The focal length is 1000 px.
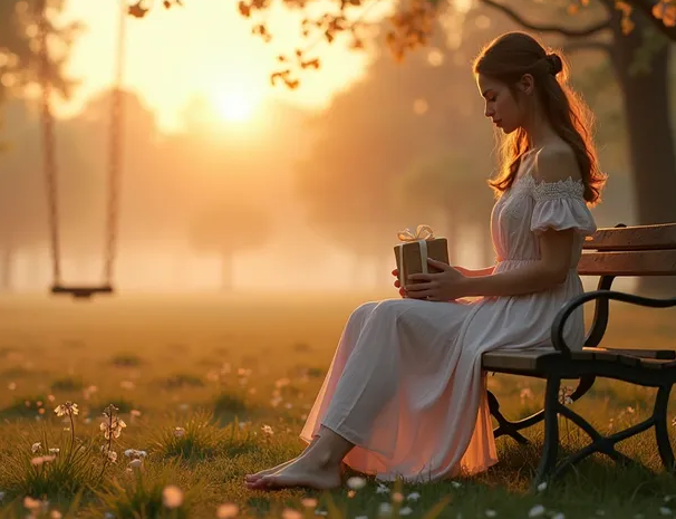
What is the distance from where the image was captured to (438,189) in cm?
4030

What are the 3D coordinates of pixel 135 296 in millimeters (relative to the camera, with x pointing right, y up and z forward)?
(-10296, -1872, 50614)

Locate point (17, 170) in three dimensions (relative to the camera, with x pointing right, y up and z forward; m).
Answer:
(-17.05, 4.74, 52.80)

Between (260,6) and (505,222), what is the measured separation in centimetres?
454

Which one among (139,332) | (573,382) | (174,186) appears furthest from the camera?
(174,186)

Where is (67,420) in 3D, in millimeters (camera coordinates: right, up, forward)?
(-2019, -1199, 7426)

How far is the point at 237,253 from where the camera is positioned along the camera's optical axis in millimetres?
70964

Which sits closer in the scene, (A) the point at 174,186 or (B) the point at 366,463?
(B) the point at 366,463

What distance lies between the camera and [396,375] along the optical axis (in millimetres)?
4878

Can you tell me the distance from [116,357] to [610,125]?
17010 mm

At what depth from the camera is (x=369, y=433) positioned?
482cm

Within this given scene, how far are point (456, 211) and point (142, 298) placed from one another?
15.2 meters

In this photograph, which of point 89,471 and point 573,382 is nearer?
point 89,471

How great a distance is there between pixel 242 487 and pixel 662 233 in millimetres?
2480

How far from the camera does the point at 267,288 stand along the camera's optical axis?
73067mm

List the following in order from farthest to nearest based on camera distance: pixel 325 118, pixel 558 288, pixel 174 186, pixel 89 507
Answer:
pixel 174 186, pixel 325 118, pixel 558 288, pixel 89 507

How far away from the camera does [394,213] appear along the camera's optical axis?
50662 mm

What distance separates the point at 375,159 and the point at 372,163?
36 centimetres

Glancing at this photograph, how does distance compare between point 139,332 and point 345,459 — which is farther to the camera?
point 139,332

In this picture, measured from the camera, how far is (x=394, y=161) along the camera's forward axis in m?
46.6

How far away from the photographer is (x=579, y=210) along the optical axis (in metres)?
4.82

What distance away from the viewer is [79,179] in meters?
52.2

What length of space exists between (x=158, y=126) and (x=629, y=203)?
122ft
